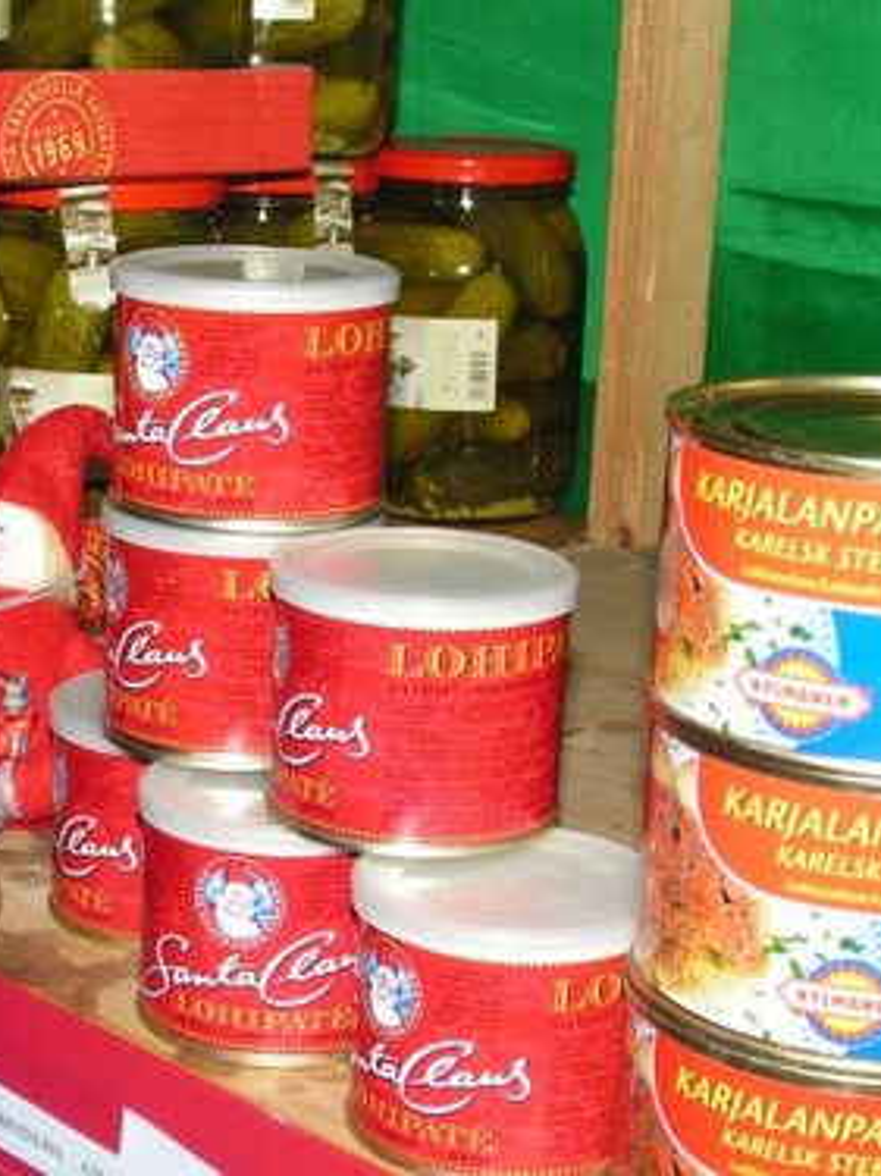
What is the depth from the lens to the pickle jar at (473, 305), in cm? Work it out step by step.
Opposite edges: (473, 136), (473, 523)
Real size across the line of sight ≈ 20.0 cm
Size in the image = 523 - 136 = 387 px
Focal length ≈ 2660 px
Depth = focal length · real size / size in the image = 2660 · 20.0 / 387 = 137.5 cm
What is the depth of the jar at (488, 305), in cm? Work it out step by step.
Opposite edges: (473, 136), (473, 523)
Real size across the line of sight ≈ 20.0 cm
Size in the image = 523 - 136 = 387 px
Depth = focal length · real size / size in the image = 2660 · 20.0 / 387 = 137.5 cm
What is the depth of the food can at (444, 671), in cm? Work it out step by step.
Opposite edges: (424, 527), (424, 854)
Real size across the line of sight ≈ 8.2 cm
Size in the image = 854 - 527 = 327 px
Depth = focal length · real size / size in the image = 2660 · 8.2 / 327 = 66.7 cm
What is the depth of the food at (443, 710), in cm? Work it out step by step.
Opposite edges: (423, 527), (423, 854)
Real size across the line of sight ≈ 8.2 cm
Size in the image = 854 - 527 = 327 px
Depth = focal length · real size / size in the image = 2660 · 8.2 / 327 = 66.7 cm
